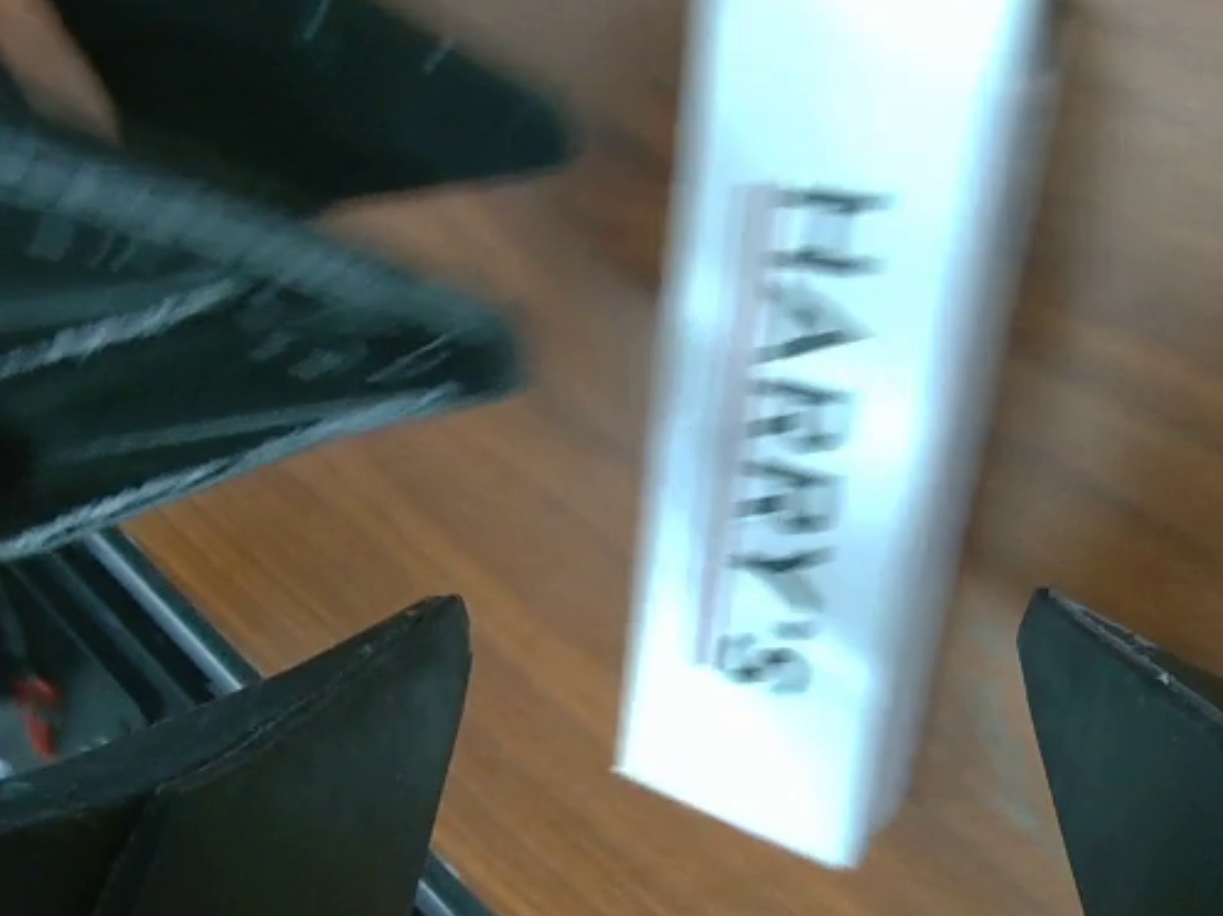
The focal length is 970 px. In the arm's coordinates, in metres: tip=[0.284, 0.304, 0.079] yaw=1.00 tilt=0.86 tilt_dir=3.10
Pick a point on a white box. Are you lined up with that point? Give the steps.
White box: pixel (869, 55)
Spot straight below the gripper: (841, 569)
Gap right in the picture ≈ 0.005 m
Gap up in the picture ≈ 0.089 m
Picture right, in the arm's axes = (cos(yaw), sin(yaw)) = (cos(1.00), sin(1.00)) = (0.540, 0.841)
Picture up, in the arm's axes = (-sin(yaw), cos(yaw)) = (-0.841, 0.540)
Move = gap right × picture right + gap up × picture up = 0.005 × (0.540, 0.841) + 0.089 × (-0.841, 0.540) = (-0.072, 0.052) m
Goal = tip + move = (0.284, 0.304) + (-0.072, 0.052) = (0.212, 0.356) m
Distance to move = √((-0.072)² + 0.052²) = 0.089 m
Lined up (within 0.02 m)? 0.089 ≥ 0.02, so no
